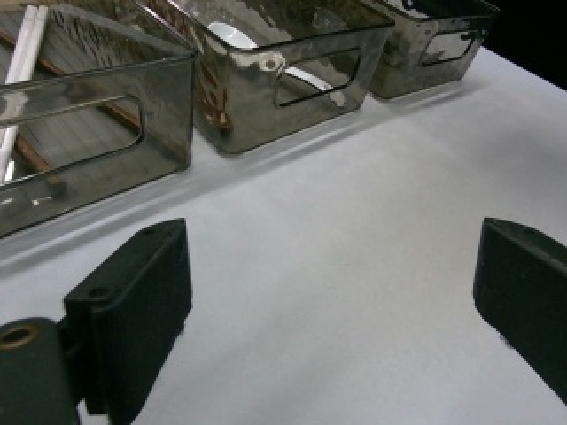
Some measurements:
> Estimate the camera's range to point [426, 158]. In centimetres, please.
30.9 centimetres.
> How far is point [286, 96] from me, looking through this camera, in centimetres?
27.1 centimetres.
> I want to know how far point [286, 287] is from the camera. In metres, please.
0.202 metres.
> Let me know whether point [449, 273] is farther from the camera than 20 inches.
No.
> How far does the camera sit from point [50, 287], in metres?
0.179 metres.
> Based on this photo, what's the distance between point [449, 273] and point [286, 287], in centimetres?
10.3 centimetres.
